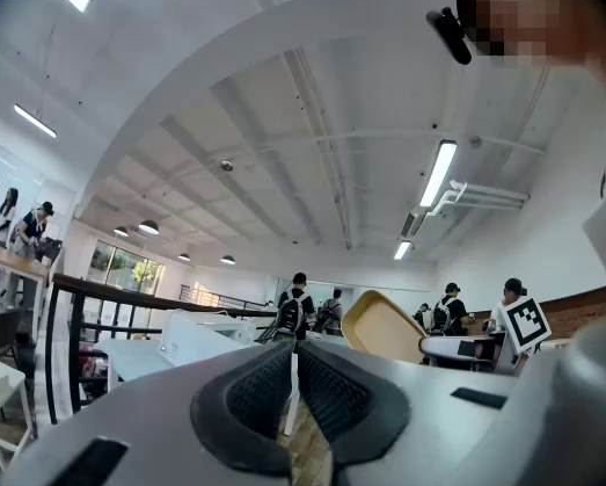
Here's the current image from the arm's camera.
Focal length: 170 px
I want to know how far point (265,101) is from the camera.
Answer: about 2.15 m
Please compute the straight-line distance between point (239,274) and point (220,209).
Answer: about 2.68 m
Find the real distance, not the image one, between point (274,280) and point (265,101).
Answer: about 5.60 m
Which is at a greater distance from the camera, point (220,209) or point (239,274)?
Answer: point (239,274)
